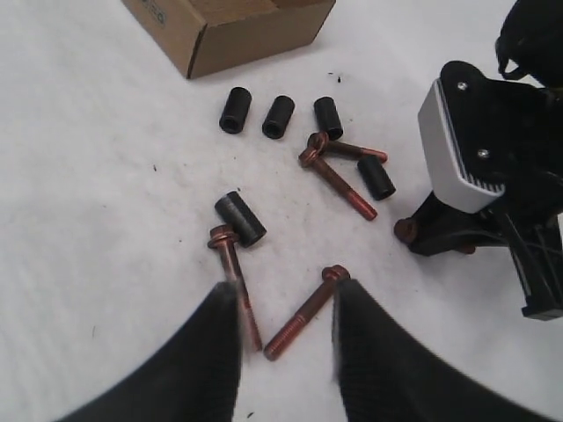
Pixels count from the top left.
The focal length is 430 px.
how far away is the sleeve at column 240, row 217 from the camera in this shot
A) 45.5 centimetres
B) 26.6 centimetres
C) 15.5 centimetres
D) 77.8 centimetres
B) 26.6 centimetres
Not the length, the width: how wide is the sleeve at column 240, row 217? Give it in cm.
1.6 centimetres
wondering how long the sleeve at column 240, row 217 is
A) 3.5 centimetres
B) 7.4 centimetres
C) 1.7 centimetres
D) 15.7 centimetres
A) 3.5 centimetres
